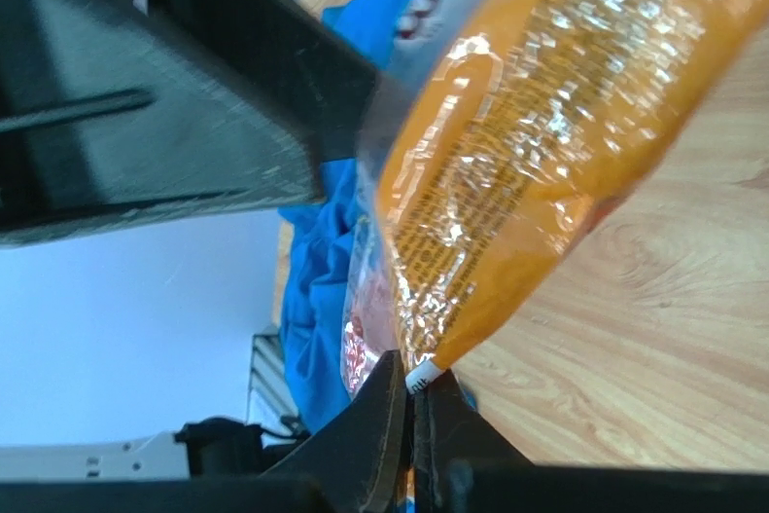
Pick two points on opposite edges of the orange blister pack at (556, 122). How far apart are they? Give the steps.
Physical span ≈ 3.9 cm
Edges: (453, 43), (637, 184)
Span in the image = √((637 − 453)² + (184 − 43)²) = 232 px
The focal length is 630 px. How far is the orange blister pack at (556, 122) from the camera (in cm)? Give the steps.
Depth = focal length × physical span ÷ span in the image = 630 × 3.9 ÷ 232 = 10.6 cm
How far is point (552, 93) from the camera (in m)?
0.100
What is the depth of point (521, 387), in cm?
36.3
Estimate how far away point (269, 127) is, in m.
0.113
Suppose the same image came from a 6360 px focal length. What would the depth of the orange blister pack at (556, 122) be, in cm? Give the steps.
Depth = focal length × physical span ÷ span in the image = 6360 × 3.9 ÷ 232 = 106.9 cm
